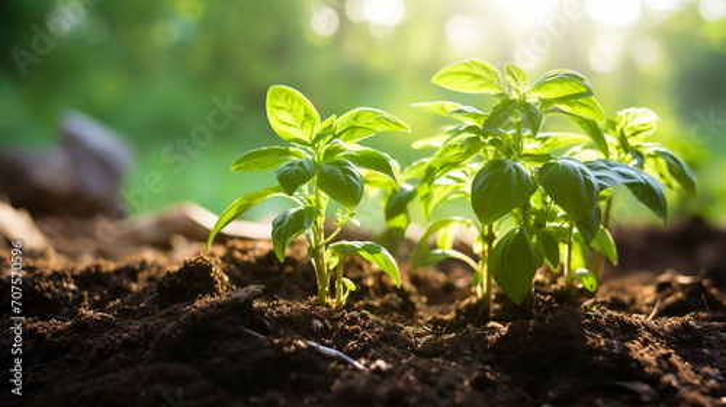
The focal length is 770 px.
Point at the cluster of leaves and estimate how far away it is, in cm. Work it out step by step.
Position in the image: (530, 176)
Endpoints: (385, 199), (675, 156)
Apparent size = sqrt((675 - 385)^2 + (199 - 156)^2) = 293 px
Real size ≈ 16.1 cm
Depth = focal length * real size / apparent size = 770 * 16.1 / 293 = 42.3 cm
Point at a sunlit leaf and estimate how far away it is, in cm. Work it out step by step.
Position in the image: (266, 159)
Endpoints: (230, 167), (307, 153)
Apparent size = sqrt((307 - 230)^2 + (167 - 153)^2) = 78 px
Real size ≈ 4.3 cm
Depth = focal length * real size / apparent size = 770 * 4.3 / 78 = 42.4 cm
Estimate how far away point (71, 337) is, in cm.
42.3
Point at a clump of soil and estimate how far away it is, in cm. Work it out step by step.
Position in the image: (193, 281)
Endpoints: (157, 291), (224, 273)
Apparent size = sqrt((224 - 157)^2 + (291 - 273)^2) = 69 px
Real size ≈ 4.0 cm
Depth = focal length * real size / apparent size = 770 * 4.0 / 69 = 44.6 cm
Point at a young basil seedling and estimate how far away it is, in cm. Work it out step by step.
Position in the image: (318, 182)
Endpoints: (298, 92), (336, 307)
Apparent size = sqrt((336 - 298)^2 + (307 - 92)^2) = 218 px
Real size ≈ 11.9 cm
Depth = focal length * real size / apparent size = 770 * 11.9 / 218 = 42.0 cm
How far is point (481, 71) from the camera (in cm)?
42.2
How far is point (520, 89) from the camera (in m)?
0.430
